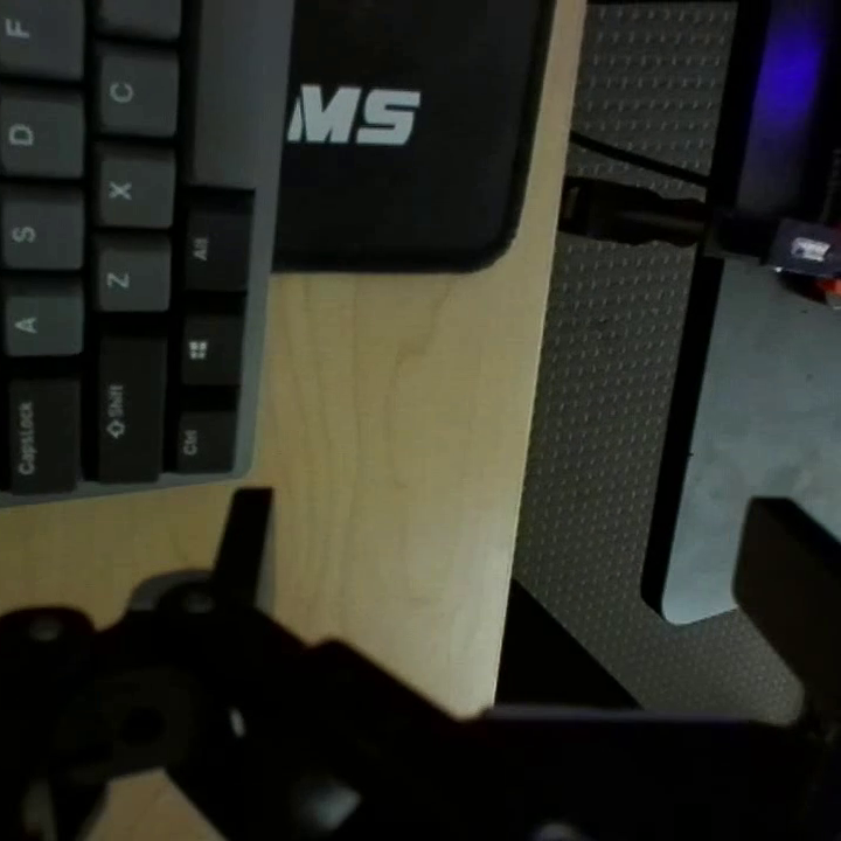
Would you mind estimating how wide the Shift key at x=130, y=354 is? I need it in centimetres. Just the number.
1.5
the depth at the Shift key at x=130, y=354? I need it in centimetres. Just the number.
19.3
